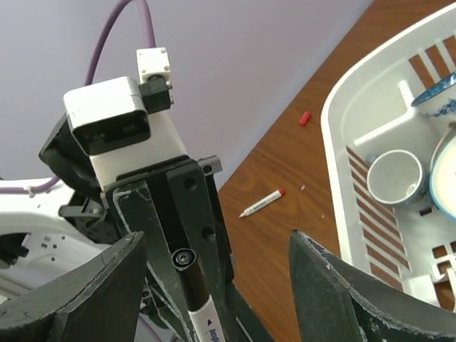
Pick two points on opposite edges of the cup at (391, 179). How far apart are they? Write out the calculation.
Actual span: about 6.9 cm
Edges: (367, 179), (426, 179)
Span in pixels = 426 - 367 = 59 px
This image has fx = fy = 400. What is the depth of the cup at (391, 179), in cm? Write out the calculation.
Depth = focal length * actual span / span in pixels = 400 * 6.9 / 59 = 46.8 cm
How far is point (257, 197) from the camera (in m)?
0.81
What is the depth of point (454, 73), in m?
0.50
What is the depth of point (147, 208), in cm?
23.2
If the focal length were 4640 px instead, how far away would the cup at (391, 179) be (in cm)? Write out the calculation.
Depth = focal length * actual span / span in pixels = 4640 * 6.9 / 59 = 542.6 cm
